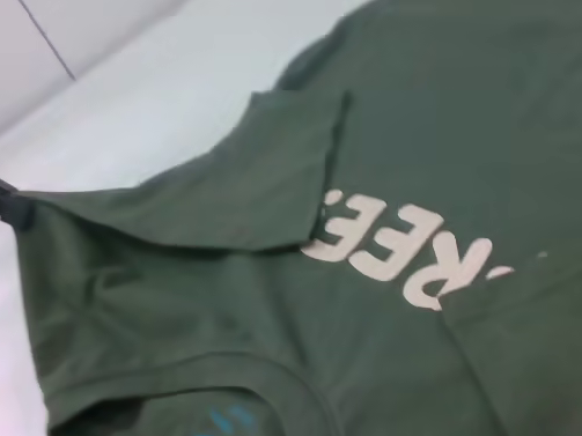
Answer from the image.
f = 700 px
Input: For this image, determine the depth of the surface at 216,61. Use centimeters. Digits only.
Output: 72.8
Input: In three-dimensional space, how far apart are the surface at 390,53 and the surface at 494,97 (centimeters)? Digits only.
Output: 13.4
Input: Distance of the surface at 256,81 from the lens (centimeters)? Digits only.
Output: 65.1
Input: Let me know the depth of the surface at 442,98. Use centimeters. Digits only.
Output: 48.9
Input: Is the surface at 308,429 nearer to the camera than the surface at 35,163, or the other way round?
Output: surface at 308,429
Input: Depth to the surface at 494,97, please. Use centimeters. Digits only.
Output: 46.4
Input: Depth of the surface at 390,53 from the viewer (centimeters)? Digits only.
Output: 57.4
